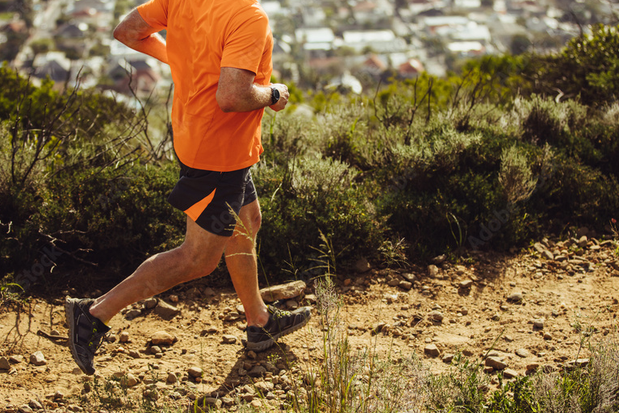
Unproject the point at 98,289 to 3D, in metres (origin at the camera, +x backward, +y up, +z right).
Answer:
(-3.48, -0.54, -1.36)

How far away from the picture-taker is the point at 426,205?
153 inches

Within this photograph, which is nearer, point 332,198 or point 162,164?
point 332,198

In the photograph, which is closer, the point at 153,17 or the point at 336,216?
the point at 153,17

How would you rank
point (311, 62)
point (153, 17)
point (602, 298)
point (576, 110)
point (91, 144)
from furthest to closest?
1. point (311, 62)
2. point (576, 110)
3. point (91, 144)
4. point (602, 298)
5. point (153, 17)

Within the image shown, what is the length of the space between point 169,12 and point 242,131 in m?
0.63

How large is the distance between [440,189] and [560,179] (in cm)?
101

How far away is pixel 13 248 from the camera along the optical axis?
3.37 meters

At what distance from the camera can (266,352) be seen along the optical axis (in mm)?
2881

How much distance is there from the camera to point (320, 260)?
363 cm

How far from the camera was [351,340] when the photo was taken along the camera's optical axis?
3.01 m

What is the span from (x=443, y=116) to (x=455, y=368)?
108 inches

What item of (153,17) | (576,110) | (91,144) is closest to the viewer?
(153,17)

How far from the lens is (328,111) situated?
541 centimetres

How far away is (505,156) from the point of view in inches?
157

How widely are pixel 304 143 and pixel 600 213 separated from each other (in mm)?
2452

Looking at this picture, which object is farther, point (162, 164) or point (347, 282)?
point (162, 164)

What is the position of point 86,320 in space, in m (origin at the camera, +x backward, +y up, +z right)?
(-2.48, -0.52, -1.02)

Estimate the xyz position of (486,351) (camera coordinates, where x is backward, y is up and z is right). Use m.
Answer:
(-2.89, -0.79, 0.96)

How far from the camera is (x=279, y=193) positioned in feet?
12.6

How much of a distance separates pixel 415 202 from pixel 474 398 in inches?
72.3

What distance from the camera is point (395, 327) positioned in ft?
10.3

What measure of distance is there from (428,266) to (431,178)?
0.79m
